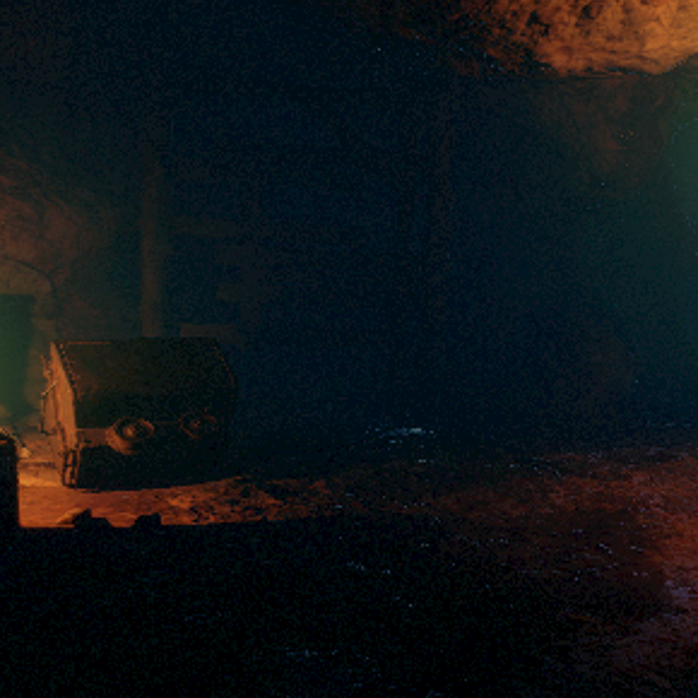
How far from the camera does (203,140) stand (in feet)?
36.2

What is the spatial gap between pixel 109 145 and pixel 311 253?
2.92m

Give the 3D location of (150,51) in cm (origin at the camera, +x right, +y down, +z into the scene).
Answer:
(-225, -349, 975)

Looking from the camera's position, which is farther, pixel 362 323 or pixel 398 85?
pixel 362 323

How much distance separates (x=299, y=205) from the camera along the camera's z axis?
39.3 ft

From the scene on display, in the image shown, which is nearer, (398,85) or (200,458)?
(200,458)

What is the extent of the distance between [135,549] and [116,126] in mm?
6621

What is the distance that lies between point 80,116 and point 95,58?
0.81 m

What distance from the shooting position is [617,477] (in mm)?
7519

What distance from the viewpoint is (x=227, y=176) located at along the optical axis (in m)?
10.2

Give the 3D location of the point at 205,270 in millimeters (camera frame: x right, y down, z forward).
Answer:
(-2025, -1141, 11988)

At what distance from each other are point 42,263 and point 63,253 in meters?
0.27

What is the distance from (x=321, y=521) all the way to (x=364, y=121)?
21.7 feet

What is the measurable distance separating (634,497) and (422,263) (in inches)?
174

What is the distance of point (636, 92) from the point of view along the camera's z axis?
10.1 meters

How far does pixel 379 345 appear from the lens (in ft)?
34.0

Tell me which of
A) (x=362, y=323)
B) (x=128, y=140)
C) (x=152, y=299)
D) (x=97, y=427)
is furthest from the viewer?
(x=362, y=323)

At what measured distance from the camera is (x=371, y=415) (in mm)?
10690

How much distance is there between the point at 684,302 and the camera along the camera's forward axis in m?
12.8

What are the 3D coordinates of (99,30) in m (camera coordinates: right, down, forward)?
(-2.80, -3.69, 9.73)

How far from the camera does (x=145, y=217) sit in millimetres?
9984

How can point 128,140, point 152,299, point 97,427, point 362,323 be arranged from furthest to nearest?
1. point 362,323
2. point 128,140
3. point 152,299
4. point 97,427
